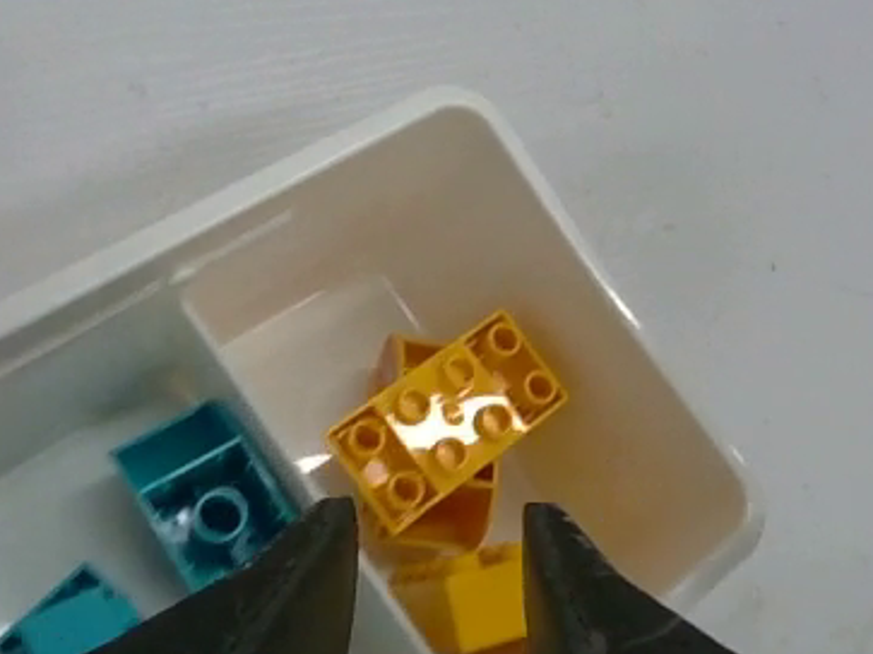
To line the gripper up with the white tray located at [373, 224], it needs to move 0.028 metres left.
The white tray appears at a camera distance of 0.278 metres.
